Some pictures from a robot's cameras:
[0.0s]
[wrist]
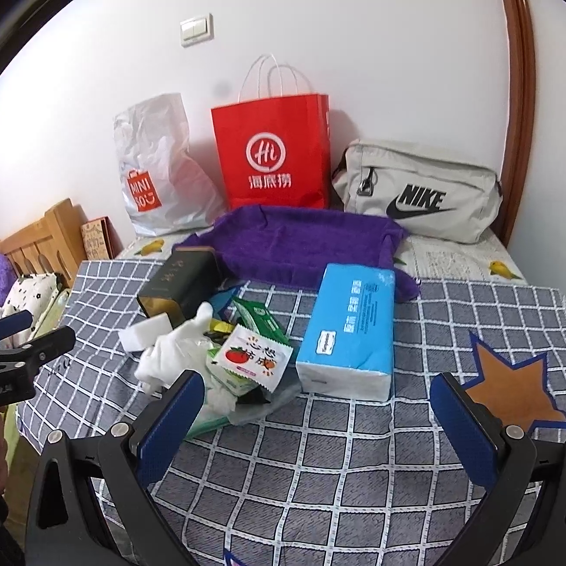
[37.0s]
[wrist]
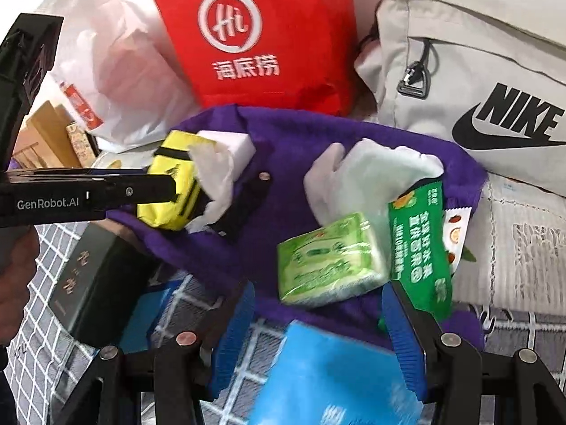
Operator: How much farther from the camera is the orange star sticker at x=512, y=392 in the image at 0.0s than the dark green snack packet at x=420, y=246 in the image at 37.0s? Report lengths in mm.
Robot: 51 millimetres.
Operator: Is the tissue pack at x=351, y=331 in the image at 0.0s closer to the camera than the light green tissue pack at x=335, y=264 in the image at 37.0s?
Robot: No.
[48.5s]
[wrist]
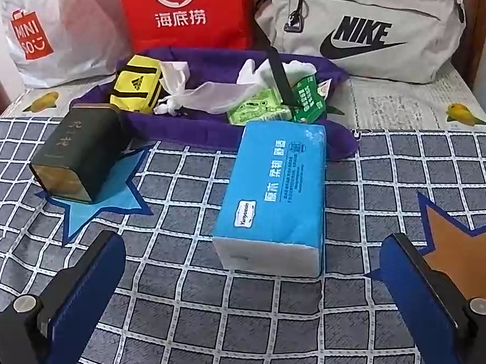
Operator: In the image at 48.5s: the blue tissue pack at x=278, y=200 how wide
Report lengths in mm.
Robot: ~87 millimetres.
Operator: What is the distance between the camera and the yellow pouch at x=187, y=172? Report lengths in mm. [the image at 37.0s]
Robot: ~261 millimetres.
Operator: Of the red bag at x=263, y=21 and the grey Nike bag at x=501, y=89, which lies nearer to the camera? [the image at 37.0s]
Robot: The grey Nike bag.
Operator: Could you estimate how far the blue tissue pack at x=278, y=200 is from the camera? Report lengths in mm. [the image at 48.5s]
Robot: ~280 millimetres.
